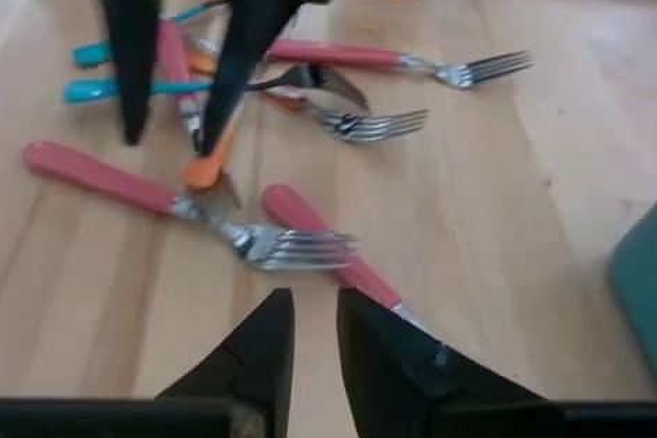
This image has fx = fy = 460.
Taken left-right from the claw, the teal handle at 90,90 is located 11.8 cm left.
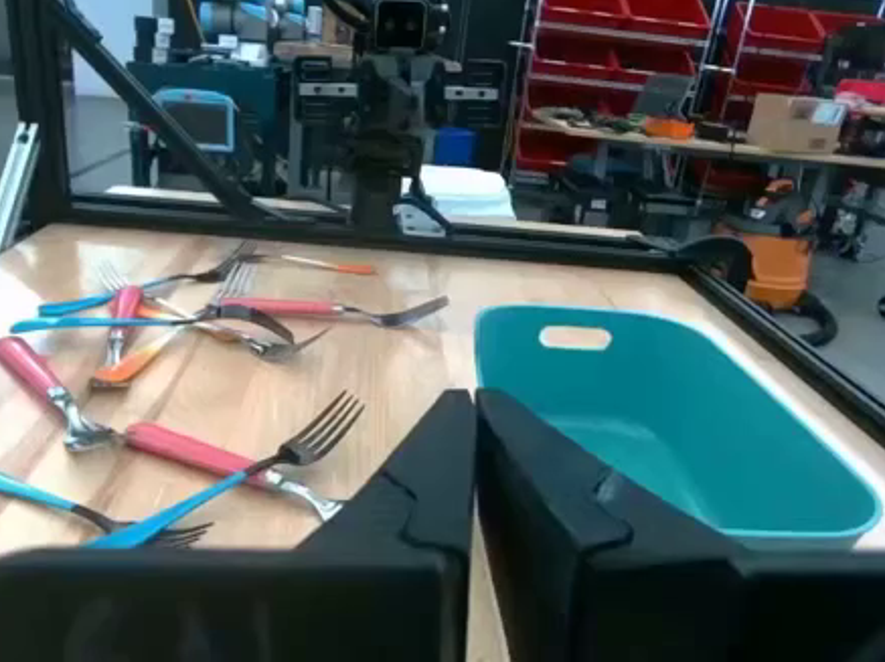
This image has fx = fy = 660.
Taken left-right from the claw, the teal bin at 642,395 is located 13.8 cm right.
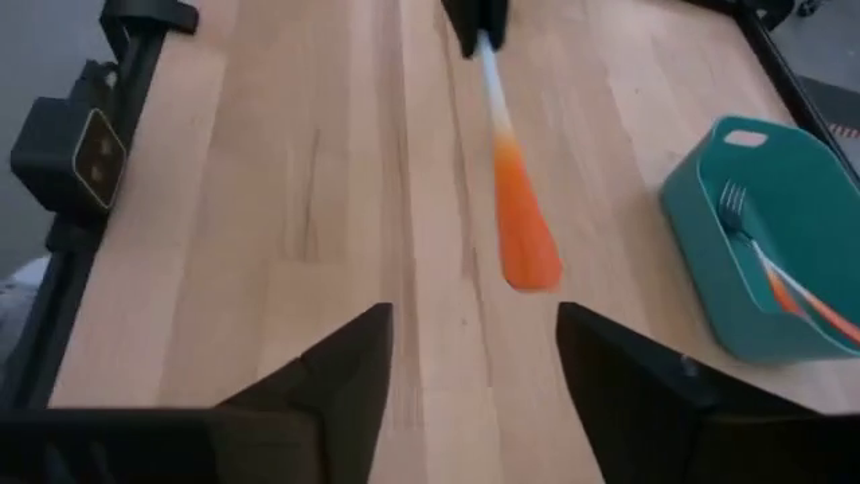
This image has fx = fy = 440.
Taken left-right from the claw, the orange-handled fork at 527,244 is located 1.7 cm right.
